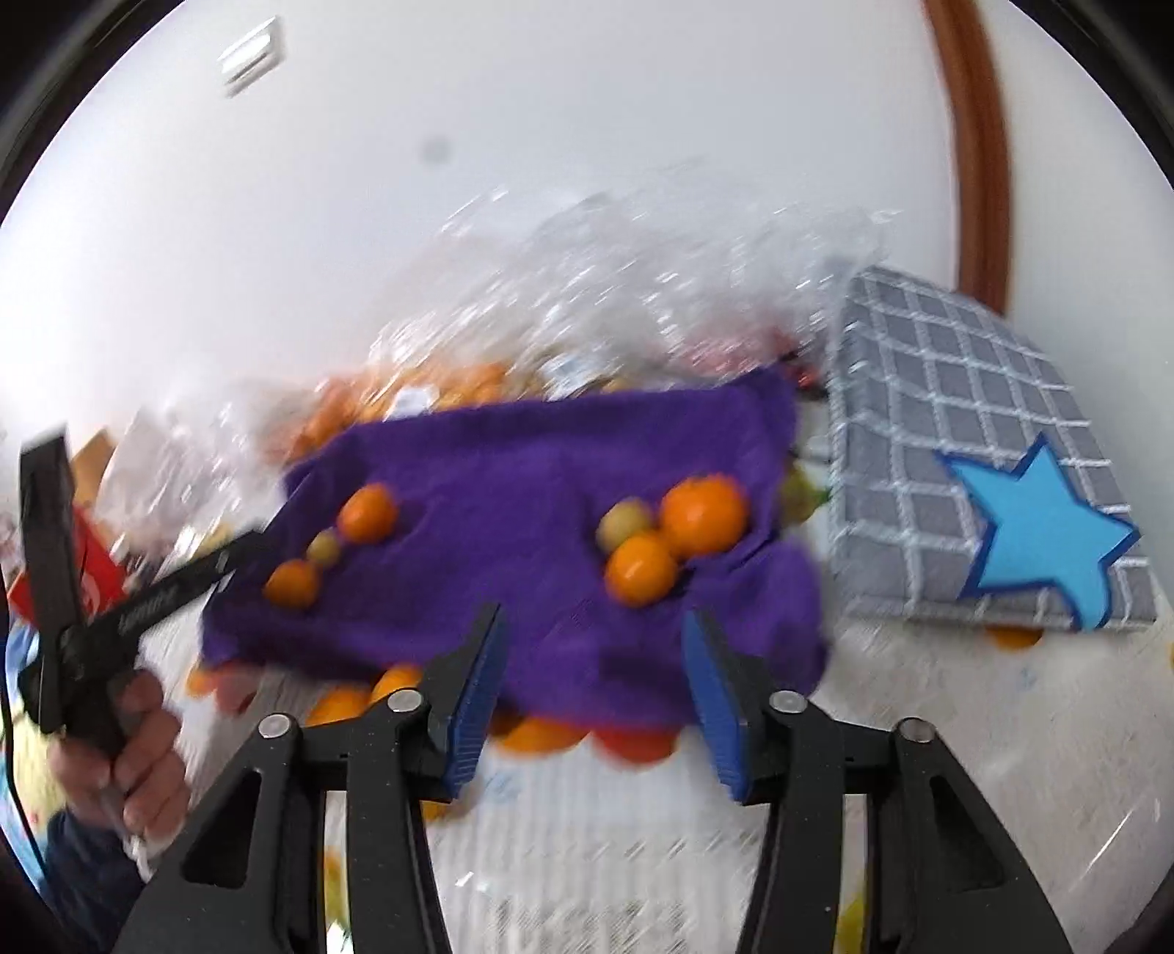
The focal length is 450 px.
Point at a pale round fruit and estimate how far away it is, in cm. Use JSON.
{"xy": [629, 518], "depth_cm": 22.7}
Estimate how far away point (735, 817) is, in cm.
13.1
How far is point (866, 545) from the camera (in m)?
0.19
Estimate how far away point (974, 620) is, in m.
0.15
